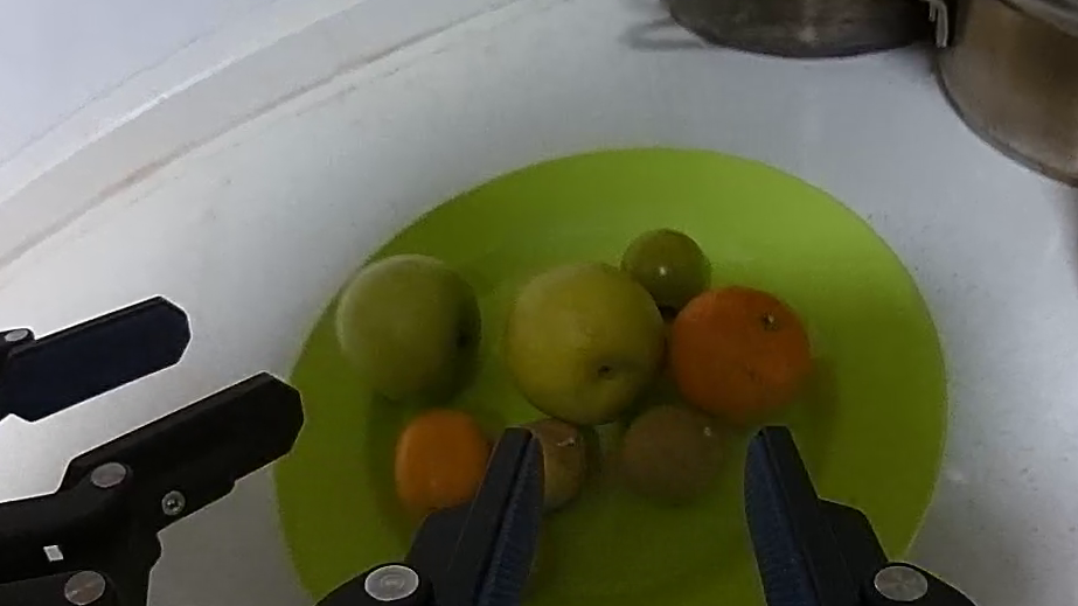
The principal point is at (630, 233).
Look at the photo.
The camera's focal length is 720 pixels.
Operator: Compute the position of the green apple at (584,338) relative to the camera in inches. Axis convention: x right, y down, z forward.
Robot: -0.7, 1.0, 7.9
